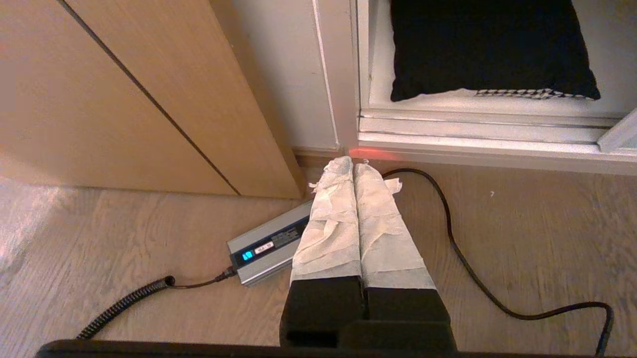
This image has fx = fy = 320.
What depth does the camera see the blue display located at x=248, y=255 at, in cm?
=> 72.6 cm
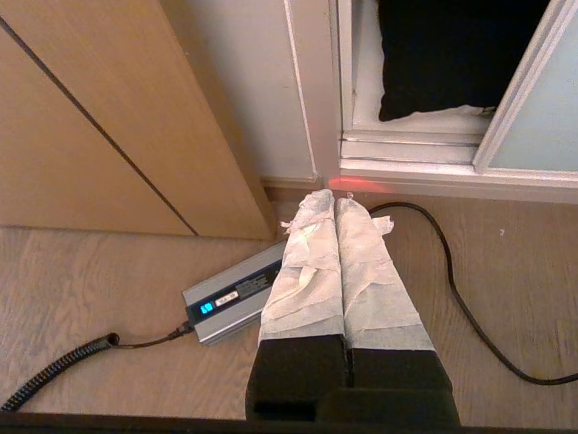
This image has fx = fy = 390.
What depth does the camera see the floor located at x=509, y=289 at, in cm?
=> 72.5 cm
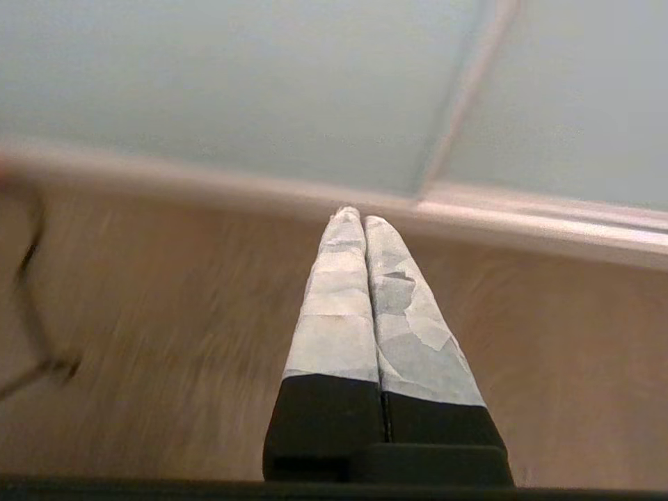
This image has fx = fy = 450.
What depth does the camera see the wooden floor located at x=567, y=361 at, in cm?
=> 75.0 cm
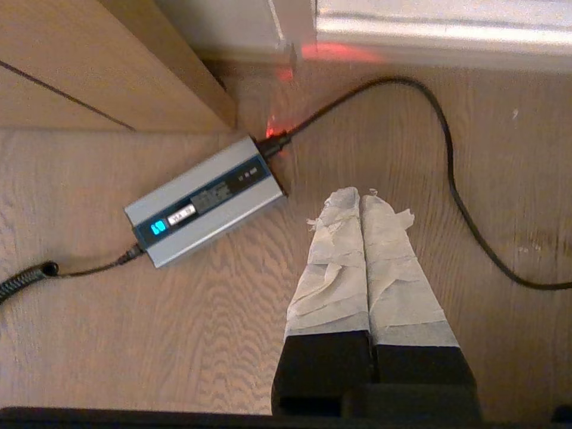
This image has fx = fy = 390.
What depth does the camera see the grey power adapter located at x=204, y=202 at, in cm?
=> 59.9 cm
